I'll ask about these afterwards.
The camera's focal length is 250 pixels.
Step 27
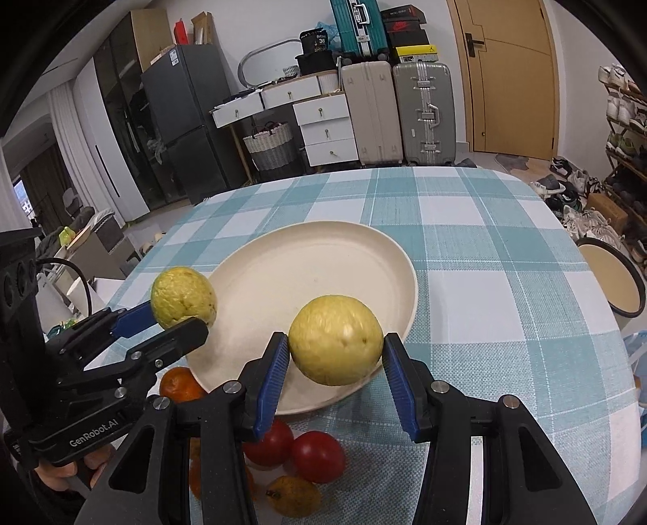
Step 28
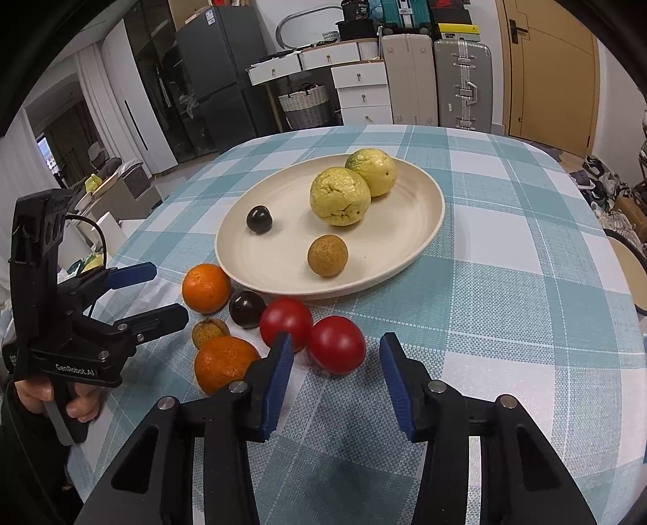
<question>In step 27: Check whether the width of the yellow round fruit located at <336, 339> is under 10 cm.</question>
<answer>yep</answer>
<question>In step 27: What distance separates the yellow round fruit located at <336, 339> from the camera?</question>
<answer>10.2 cm</answer>
